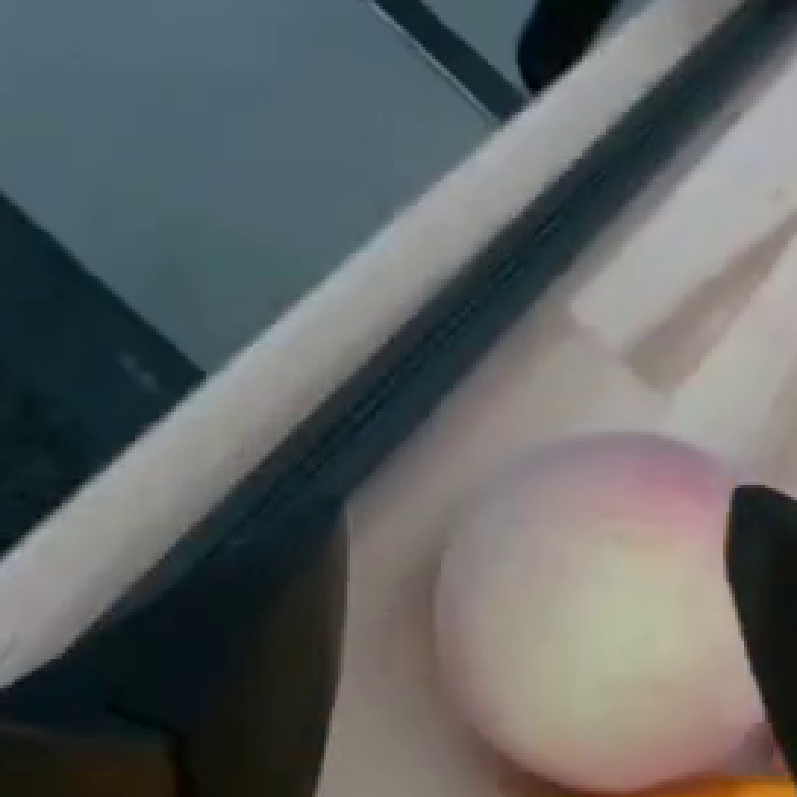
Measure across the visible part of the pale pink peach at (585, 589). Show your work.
Real size ≈ 7.1 cm
Edges: (567, 446), (611, 793)
Apparent size = √((611 - 567)² + (793 - 446)²) = 350 px
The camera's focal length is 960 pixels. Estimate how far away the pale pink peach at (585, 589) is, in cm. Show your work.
Distance = focal length × real size / apparent size = 960 × 7.1 / 350 = 19.5 cm
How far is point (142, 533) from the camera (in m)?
0.213
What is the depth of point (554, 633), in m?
0.190
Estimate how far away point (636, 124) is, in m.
0.313
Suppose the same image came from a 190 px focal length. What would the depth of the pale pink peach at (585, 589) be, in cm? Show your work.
Distance = focal length × real size / apparent size = 190 × 7.1 / 350 = 3.9 cm
